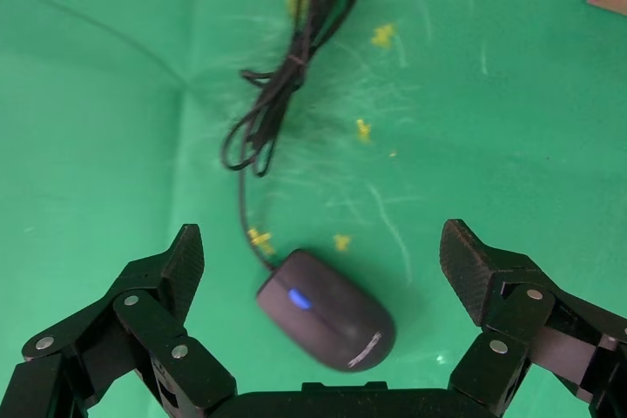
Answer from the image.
What depth would a depth sensor at the camera report for the mouse in cm? Answer in JSON.
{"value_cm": 25.5}

How wide does the hand have to open to take the mouse in cm? Answer in JSON.
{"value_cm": 5.7}

